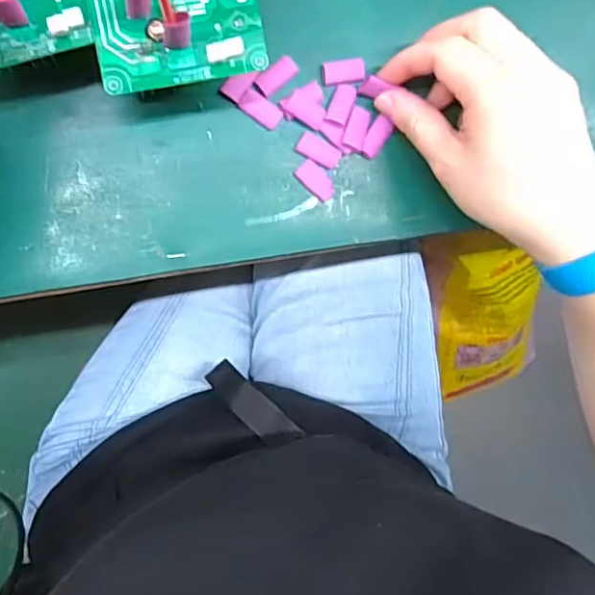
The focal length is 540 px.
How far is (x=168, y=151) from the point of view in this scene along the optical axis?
0.297 meters

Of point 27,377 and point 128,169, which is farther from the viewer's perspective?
point 27,377

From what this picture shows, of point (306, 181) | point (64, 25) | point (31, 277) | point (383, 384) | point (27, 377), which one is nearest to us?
point (64, 25)

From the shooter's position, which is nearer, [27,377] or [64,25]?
[64,25]

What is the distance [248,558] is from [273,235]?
166 millimetres

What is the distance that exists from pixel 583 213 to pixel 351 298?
0.220 m

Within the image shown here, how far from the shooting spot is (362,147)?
0.318m

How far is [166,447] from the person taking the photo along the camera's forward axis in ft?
1.317

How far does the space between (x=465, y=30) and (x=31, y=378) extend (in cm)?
101.2

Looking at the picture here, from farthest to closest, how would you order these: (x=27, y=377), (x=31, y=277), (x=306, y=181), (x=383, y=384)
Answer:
(x=27, y=377)
(x=383, y=384)
(x=306, y=181)
(x=31, y=277)

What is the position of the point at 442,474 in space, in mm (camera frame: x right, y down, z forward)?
(130, 161, 537)

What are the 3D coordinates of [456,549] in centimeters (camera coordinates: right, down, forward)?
(6.3, 10.2, 24.0)

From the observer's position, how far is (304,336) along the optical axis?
49.0 centimetres

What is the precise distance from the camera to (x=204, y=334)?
0.492 meters

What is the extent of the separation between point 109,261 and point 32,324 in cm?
83.9

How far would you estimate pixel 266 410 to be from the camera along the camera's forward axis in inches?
15.82

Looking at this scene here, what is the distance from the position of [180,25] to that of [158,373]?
1.042 feet

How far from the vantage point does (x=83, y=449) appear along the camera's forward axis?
0.439 m

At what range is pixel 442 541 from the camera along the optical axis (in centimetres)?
24.2

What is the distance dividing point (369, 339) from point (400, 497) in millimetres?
218

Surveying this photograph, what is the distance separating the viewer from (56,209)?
0.936 ft

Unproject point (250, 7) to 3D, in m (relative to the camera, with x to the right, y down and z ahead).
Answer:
(-0.023, -0.140, 0.250)

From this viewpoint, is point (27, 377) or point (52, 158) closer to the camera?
point (52, 158)
